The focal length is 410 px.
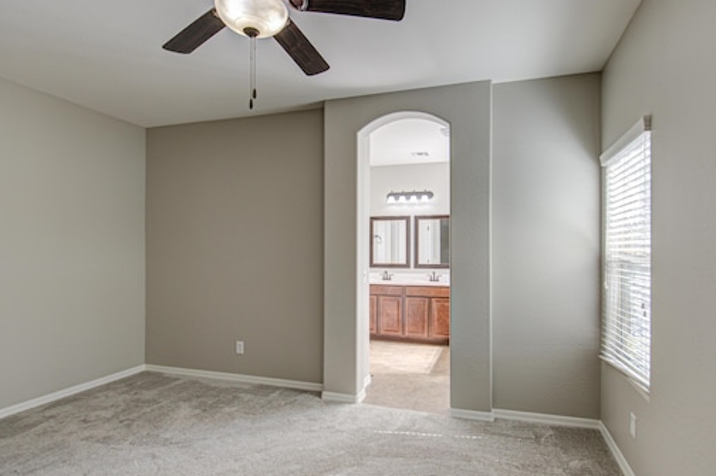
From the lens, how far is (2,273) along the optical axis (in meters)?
3.39

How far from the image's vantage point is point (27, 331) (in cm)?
356

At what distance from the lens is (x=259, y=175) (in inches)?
166

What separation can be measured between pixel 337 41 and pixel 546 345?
8.73 ft

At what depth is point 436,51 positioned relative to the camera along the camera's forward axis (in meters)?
2.75

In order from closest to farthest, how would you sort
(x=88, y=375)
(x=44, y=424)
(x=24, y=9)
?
(x=24, y=9)
(x=44, y=424)
(x=88, y=375)

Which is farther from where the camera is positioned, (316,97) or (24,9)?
(316,97)

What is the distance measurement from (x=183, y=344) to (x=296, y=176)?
217cm

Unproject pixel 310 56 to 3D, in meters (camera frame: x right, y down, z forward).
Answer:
(-0.25, -0.96, 2.19)

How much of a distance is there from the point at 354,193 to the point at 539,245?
5.19 ft

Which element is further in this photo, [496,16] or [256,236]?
[256,236]

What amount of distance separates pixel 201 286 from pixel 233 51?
2532 mm

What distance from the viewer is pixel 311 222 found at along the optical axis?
4006 mm

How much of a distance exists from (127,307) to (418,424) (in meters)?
3.26

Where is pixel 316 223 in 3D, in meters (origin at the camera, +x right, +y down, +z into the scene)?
(-0.40, -0.14, 3.99)

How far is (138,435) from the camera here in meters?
2.99

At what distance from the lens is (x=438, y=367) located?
15.1 feet

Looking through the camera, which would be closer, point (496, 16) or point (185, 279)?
point (496, 16)

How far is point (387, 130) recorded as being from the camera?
464 cm

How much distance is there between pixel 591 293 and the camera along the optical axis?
118 inches

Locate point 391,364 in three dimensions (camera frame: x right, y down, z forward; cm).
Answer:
(39, 146, 476)

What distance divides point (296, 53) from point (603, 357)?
2834 mm

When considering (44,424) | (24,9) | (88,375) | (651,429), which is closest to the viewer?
(651,429)
